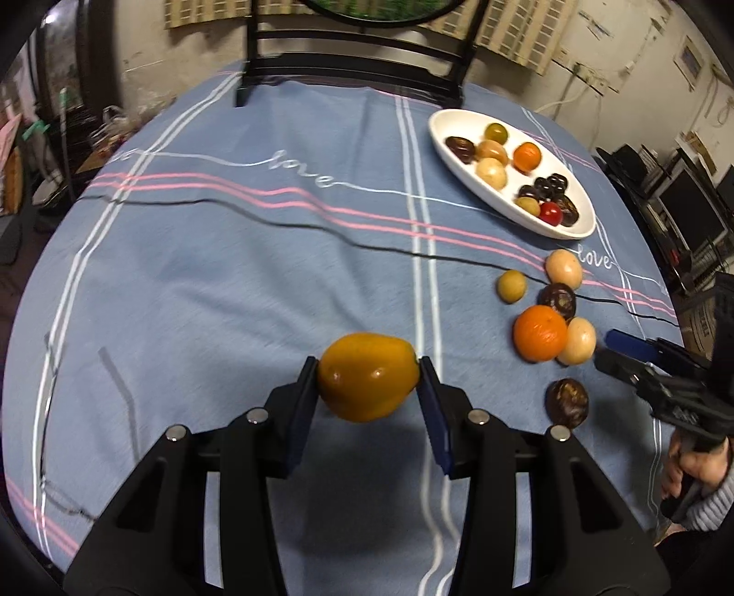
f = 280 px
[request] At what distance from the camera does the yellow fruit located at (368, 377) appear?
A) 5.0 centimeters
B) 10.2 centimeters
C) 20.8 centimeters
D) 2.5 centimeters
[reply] B
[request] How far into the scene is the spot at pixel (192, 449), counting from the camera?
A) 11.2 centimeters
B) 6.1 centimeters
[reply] B
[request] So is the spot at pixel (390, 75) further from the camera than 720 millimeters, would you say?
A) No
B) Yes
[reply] A
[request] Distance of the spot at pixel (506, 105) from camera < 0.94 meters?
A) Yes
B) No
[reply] A
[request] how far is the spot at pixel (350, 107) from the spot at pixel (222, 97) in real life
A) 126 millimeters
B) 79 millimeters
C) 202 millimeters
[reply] C
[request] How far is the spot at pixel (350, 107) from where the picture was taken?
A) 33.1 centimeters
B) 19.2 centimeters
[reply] A
